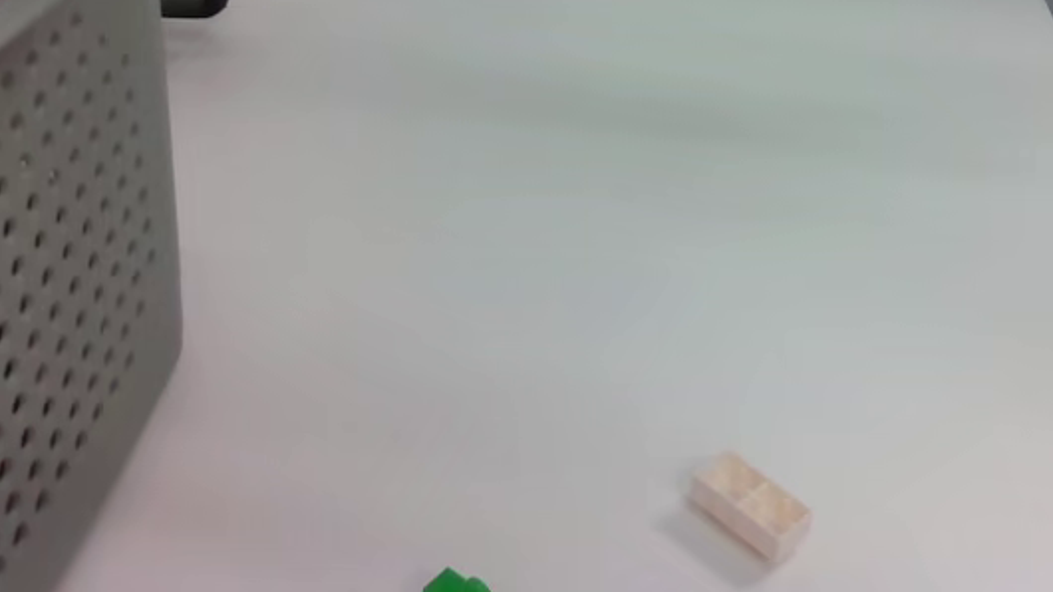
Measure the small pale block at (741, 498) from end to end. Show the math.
Real size ≈ 3.2 cm
Edge pixels: (703, 469), (798, 542)
Apparent size = √((798 - 703)² + (542 - 469)²) = 120 px
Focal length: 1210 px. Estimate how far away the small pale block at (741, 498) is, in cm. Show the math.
Distance from the camera = focal length × real size / apparent size = 1210 × 3.2 / 120 = 32.3 cm
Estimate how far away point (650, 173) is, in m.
0.498
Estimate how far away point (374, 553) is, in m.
0.323
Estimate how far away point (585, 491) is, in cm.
34.7
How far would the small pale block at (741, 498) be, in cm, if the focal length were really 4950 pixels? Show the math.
Distance from the camera = focal length × real size / apparent size = 4950 × 3.2 / 120 = 132.0 cm
